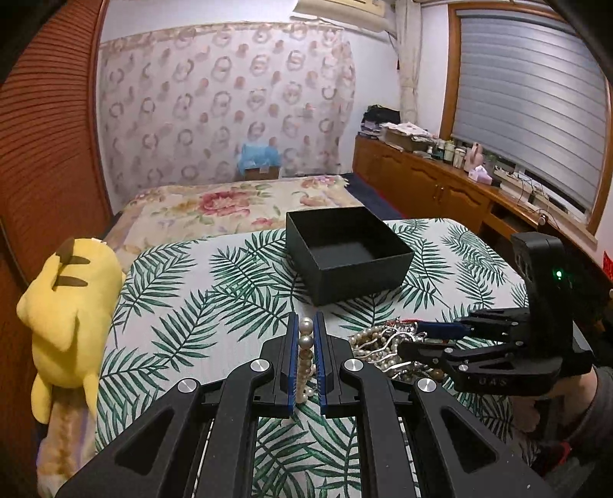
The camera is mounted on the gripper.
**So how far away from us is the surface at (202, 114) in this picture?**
Around 1.53 meters

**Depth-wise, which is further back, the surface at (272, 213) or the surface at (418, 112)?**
The surface at (418, 112)

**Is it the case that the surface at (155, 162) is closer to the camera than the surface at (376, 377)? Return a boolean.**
False

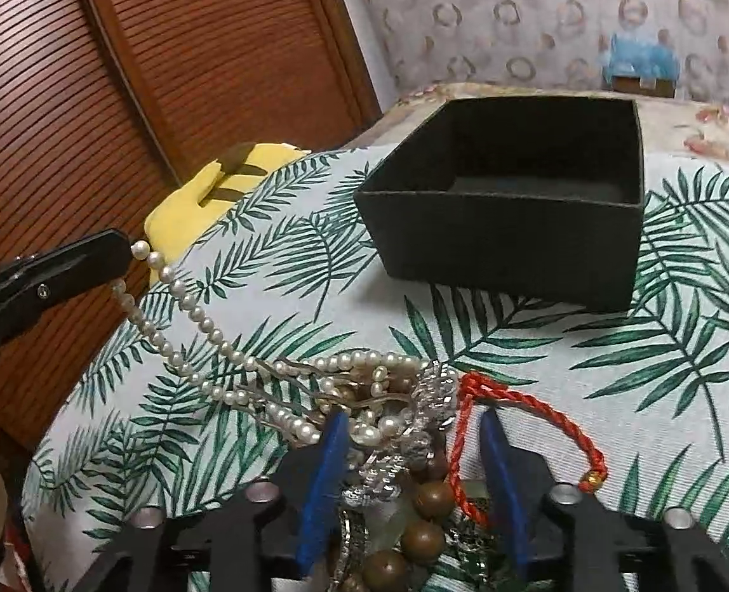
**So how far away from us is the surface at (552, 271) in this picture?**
Around 0.15 meters

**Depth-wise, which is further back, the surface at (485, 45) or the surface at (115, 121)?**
The surface at (485, 45)

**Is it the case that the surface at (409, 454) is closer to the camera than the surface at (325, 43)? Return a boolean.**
True

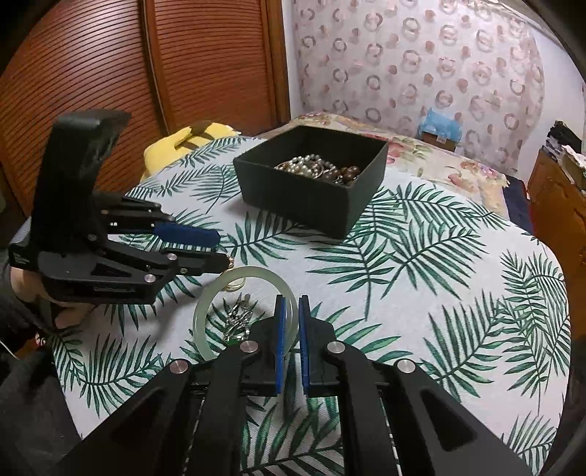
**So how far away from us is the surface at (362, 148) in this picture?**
Around 0.25 meters

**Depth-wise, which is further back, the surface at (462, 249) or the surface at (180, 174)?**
The surface at (180, 174)

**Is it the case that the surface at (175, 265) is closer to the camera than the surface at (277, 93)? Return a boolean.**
True

